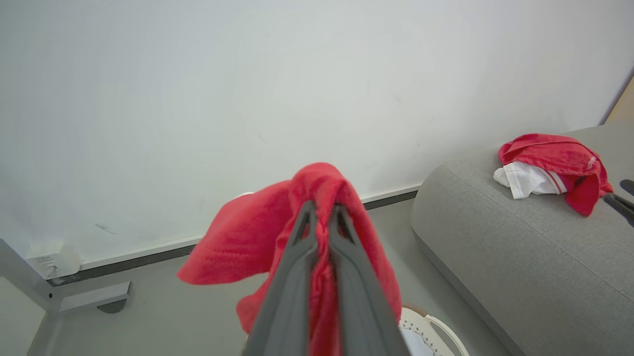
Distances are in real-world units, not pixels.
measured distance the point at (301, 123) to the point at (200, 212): 40 centimeters.
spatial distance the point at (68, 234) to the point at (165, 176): 32 centimeters.
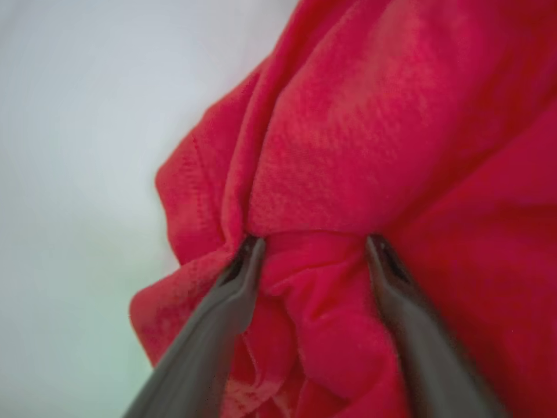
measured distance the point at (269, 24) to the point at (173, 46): 4 centimeters.
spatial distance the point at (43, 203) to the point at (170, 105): 6 centimeters.
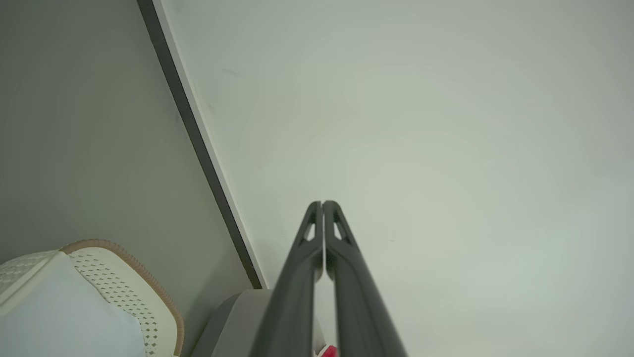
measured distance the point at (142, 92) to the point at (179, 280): 49 centimeters.
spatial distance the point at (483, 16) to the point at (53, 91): 88 centimeters.
